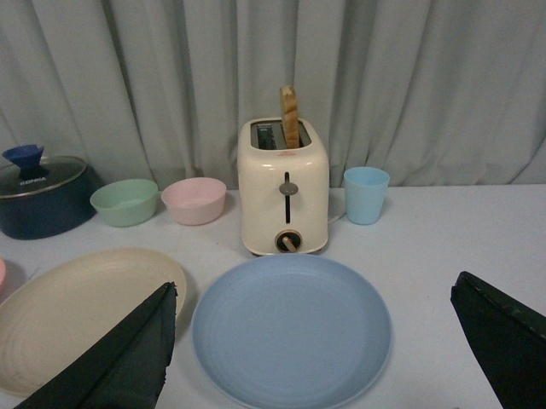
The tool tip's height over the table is 0.258 m.
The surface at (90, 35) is 0.301 m above the table.
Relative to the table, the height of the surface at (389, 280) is 0.000 m.
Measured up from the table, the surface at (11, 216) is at 0.051 m.
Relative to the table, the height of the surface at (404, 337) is 0.000 m.
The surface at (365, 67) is 0.240 m above the table.
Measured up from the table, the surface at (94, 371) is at 0.270 m.
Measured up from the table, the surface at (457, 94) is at 0.192 m.
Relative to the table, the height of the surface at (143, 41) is 0.289 m.
